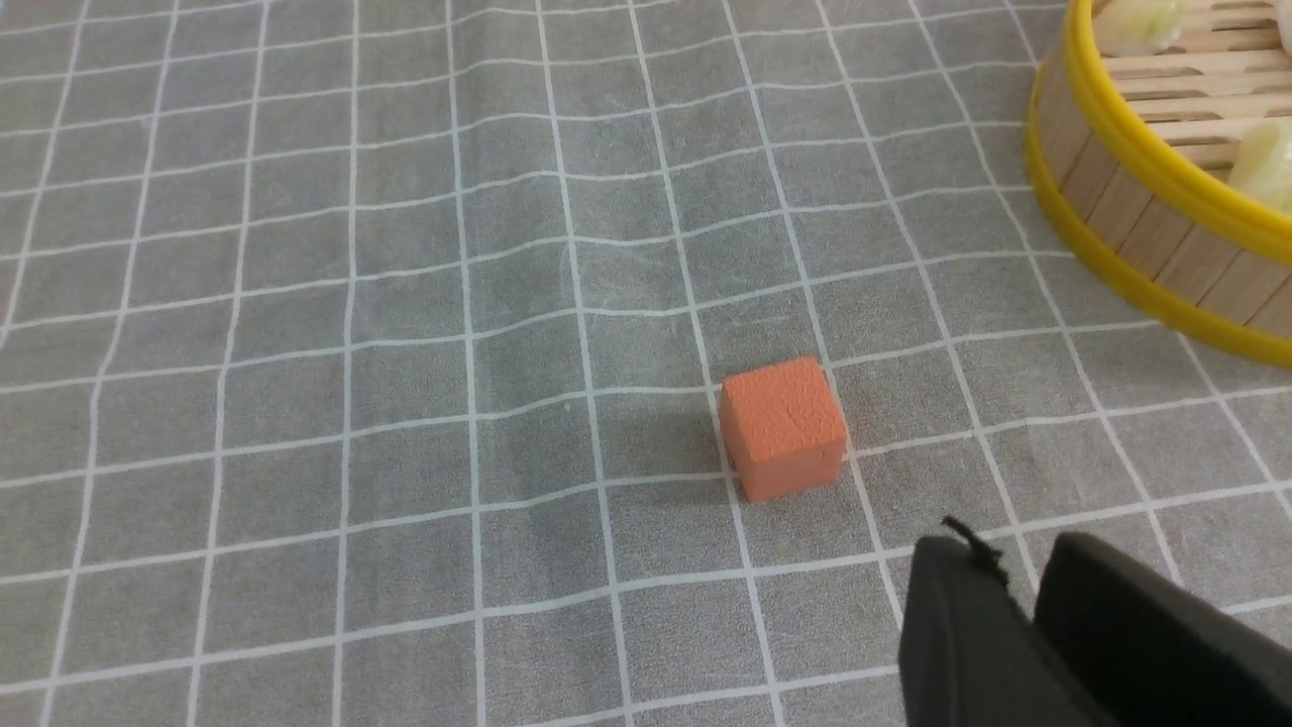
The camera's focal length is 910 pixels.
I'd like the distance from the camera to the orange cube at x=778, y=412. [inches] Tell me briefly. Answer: The distance from the camera to the orange cube at x=778, y=412 is 12.4 in.
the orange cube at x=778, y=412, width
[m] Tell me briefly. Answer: The orange cube at x=778, y=412 has a width of 0.042 m.
